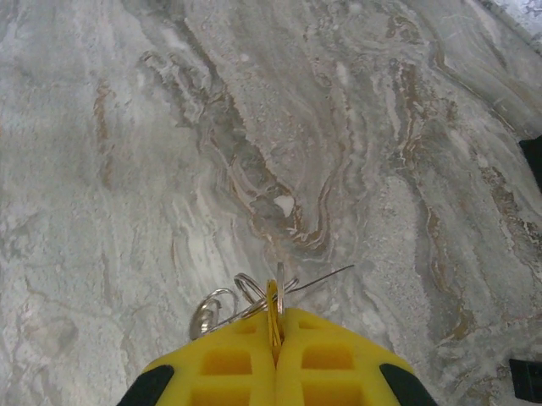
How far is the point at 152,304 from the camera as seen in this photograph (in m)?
0.274

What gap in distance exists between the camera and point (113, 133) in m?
0.321

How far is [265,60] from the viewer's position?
1.232ft

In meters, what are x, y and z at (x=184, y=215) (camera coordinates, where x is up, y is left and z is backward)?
(-0.011, 0.080, -0.303)

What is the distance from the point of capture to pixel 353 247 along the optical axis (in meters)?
0.315

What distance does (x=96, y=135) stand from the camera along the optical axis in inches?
12.49

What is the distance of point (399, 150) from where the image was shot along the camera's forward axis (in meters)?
0.359

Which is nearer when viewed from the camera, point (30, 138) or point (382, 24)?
point (30, 138)

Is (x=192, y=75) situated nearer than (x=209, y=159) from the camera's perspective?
No

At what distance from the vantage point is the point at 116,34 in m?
0.360

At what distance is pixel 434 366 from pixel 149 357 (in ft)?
0.796

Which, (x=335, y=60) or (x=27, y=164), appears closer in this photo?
(x=27, y=164)

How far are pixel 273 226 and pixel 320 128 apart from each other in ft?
0.398

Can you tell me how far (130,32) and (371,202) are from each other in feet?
1.050

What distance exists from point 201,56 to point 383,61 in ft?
0.708

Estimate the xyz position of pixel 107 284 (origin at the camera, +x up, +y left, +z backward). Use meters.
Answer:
(-0.068, 0.137, -0.275)

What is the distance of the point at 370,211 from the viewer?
0.330 metres
